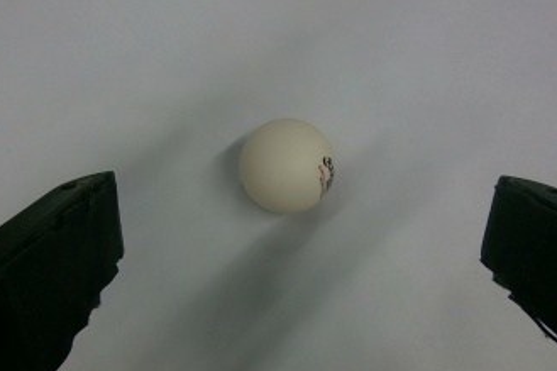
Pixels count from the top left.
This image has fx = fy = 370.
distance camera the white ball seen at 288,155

13.9 centimeters

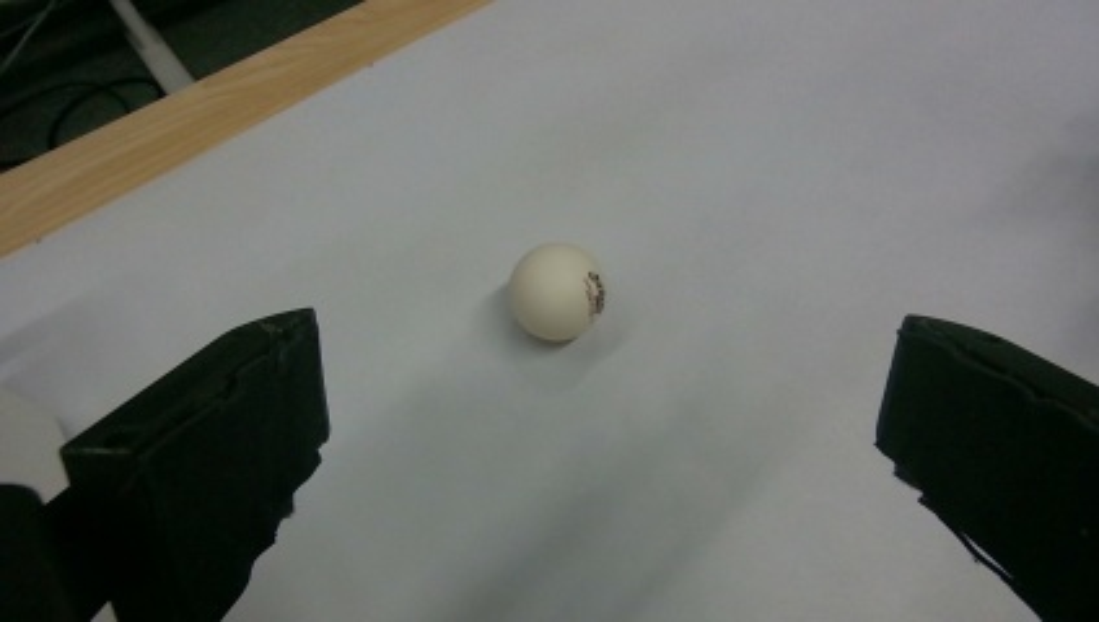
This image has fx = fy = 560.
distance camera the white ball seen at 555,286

21.5 centimeters

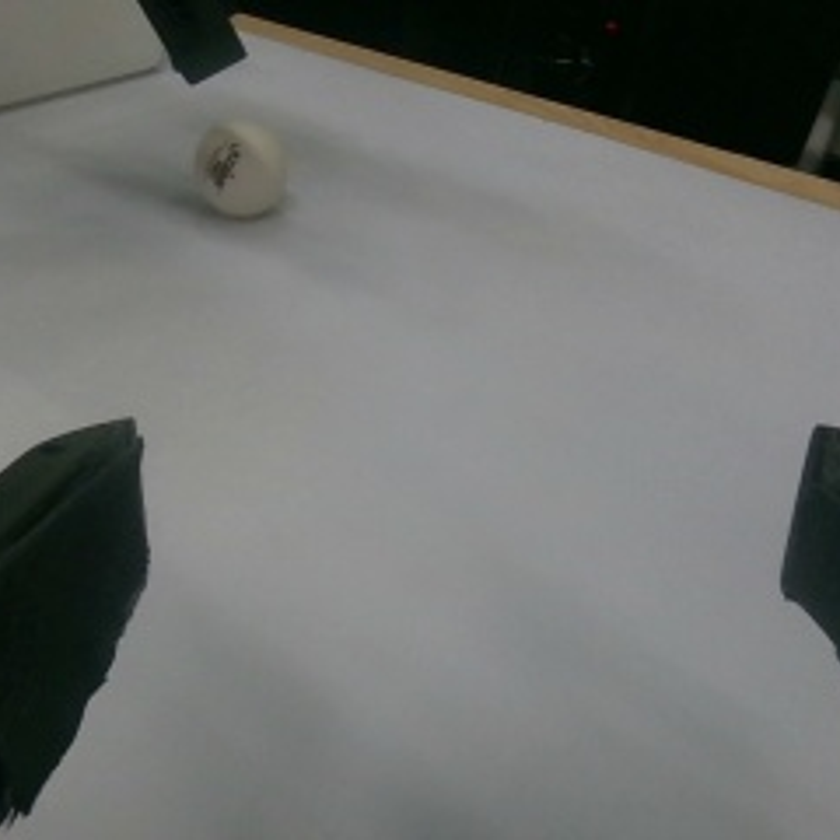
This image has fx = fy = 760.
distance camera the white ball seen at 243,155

31.2 centimeters

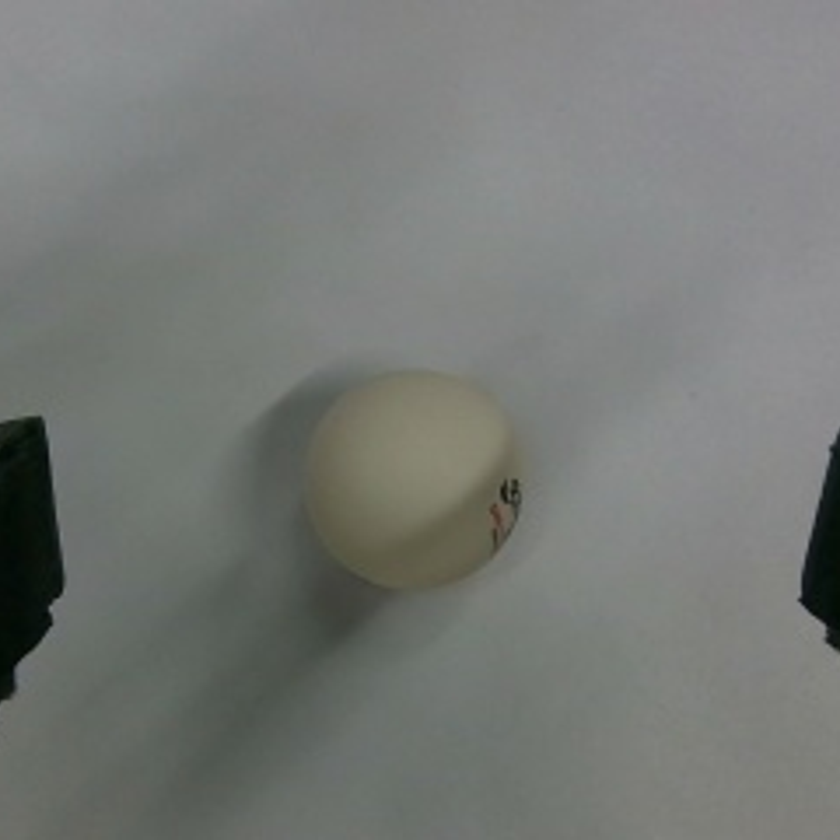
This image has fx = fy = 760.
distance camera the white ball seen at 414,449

12.3 centimeters

